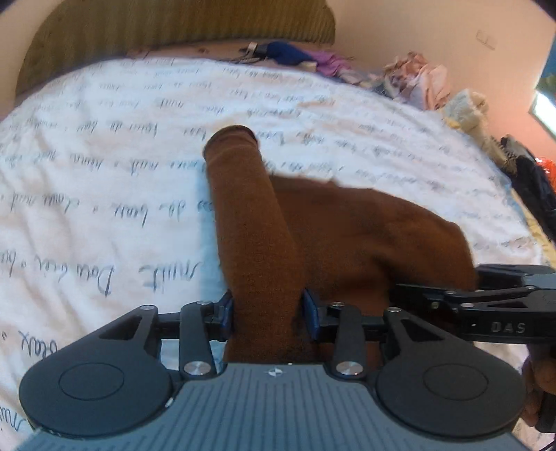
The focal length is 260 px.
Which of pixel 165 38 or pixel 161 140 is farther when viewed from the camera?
pixel 165 38

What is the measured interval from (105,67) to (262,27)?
1.10m

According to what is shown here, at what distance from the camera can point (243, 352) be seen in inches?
4.66

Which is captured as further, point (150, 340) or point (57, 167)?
point (57, 167)

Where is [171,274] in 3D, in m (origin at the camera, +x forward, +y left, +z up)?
(0.176, 0.074, -0.030)

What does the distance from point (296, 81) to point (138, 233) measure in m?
0.43

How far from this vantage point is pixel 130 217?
0.20 metres

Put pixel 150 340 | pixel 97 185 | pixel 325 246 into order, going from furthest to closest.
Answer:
pixel 97 185 → pixel 325 246 → pixel 150 340

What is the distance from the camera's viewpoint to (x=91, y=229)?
0.18m

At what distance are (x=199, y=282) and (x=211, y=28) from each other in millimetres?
1192

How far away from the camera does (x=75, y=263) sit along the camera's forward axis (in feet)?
0.51

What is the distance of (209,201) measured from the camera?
23.0cm

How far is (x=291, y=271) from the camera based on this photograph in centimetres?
14.1

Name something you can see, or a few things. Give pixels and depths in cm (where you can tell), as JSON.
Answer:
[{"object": "small brown knit garment", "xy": [365, 236]}, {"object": "bed cover", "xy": [104, 156], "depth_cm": 23.4}]

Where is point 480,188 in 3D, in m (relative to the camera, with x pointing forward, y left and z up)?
(0.404, -0.426, 0.091)

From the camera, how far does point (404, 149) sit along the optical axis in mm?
416

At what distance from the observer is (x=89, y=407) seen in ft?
0.12

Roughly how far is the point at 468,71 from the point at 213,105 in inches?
82.64
